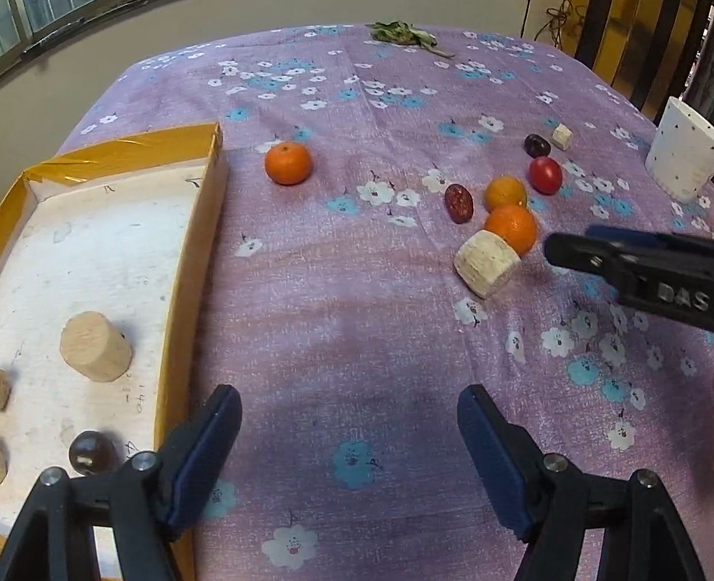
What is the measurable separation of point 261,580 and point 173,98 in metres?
0.487

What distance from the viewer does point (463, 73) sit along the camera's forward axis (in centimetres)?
40.3

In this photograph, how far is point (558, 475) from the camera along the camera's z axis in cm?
6.6

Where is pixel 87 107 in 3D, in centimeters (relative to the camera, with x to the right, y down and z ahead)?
(-106.3, -73.7, 95.7)

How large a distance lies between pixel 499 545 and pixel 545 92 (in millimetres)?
525

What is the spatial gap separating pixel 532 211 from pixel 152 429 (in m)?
0.295

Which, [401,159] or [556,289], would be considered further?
[401,159]

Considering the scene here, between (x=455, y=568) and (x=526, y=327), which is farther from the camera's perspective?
(x=526, y=327)

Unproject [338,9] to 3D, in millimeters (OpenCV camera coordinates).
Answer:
(-57, -980, 945)

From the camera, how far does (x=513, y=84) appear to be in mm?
400

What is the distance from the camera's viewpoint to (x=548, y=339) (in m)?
0.187

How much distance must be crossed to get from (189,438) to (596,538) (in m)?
0.200

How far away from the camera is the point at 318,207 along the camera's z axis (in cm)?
24.2

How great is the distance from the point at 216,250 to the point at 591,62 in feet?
5.221

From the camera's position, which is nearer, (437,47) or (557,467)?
(557,467)

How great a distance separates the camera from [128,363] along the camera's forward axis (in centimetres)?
17.0

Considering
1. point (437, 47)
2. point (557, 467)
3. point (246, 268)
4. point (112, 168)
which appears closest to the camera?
point (557, 467)

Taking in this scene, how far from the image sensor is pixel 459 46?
485mm

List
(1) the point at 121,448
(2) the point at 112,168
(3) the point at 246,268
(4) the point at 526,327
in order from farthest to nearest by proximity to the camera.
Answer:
(2) the point at 112,168
(3) the point at 246,268
(4) the point at 526,327
(1) the point at 121,448

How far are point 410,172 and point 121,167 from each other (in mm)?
254

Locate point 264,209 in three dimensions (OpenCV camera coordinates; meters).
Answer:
(-0.067, -0.058, 0.244)

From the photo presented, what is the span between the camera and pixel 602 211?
0.843 feet

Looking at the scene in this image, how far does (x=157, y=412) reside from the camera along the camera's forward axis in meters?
0.123
